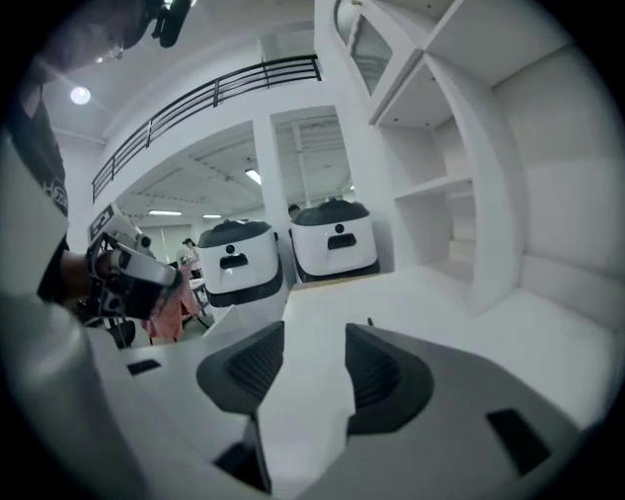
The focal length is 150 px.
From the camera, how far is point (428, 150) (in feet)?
1.215

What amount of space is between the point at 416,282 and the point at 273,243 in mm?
853

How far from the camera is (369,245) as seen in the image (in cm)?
85.5

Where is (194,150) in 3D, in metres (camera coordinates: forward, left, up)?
(1.503, 1.647, 1.377)

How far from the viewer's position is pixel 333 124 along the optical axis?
1.950 meters

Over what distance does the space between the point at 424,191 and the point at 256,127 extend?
191.8 cm

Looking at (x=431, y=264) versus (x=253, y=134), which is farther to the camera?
(x=253, y=134)

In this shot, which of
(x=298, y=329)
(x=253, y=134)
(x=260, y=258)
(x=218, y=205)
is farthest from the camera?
(x=218, y=205)

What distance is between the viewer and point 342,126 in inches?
52.91

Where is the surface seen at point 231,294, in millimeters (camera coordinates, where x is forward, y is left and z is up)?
(838, 504, -280)

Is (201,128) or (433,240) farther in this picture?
(201,128)

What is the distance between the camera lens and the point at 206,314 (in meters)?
1.802

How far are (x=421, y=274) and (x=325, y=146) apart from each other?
10.238 feet

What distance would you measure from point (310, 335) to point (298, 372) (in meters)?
0.082

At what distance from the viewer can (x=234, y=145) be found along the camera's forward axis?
6.544 ft

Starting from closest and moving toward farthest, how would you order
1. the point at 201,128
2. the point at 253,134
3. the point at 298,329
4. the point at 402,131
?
the point at 298,329 < the point at 402,131 < the point at 201,128 < the point at 253,134

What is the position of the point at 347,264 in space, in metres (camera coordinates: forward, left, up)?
(0.841, -0.200, -0.083)

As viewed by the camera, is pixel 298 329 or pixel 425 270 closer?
pixel 298 329

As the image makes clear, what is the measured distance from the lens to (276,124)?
1.609 m

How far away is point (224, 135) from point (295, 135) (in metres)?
1.076

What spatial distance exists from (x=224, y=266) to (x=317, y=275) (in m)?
0.559

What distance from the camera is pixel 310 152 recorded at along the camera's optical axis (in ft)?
9.060

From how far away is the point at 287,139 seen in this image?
218.6cm
